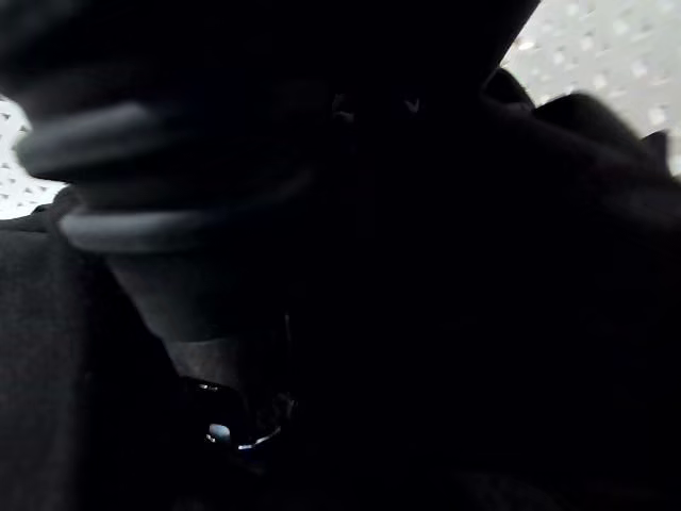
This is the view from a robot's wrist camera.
Pick the nearer of the surface at (53, 342) and the surface at (88, 166).
surface at (88, 166)
What is the depth value of the surface at (60, 79) (metres)? Roughly is fine. Digits only.
0.04
How far away does the surface at (31, 318) sit from the point where this was shot (metres)? Roughly is fine. Digits only.
0.08
Could you estimate how much farther the surface at (646, 172) is from the camera than the surface at (164, 252) (metres)? Roughly is fine. Digits only.
0.05
What's the distance between the surface at (88, 166) and the surface at (53, 342) (metres)? Roughly is fine. Digits only.
0.06
